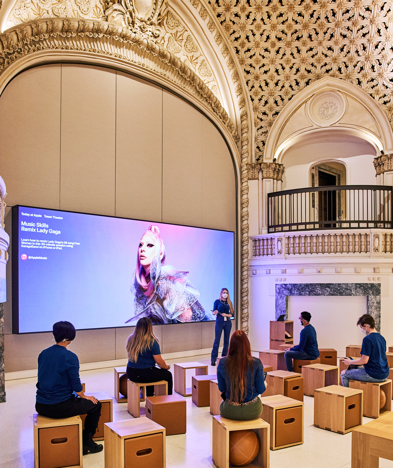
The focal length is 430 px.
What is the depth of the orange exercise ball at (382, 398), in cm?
516.8
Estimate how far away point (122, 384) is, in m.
5.71
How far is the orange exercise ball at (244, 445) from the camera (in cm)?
357.6
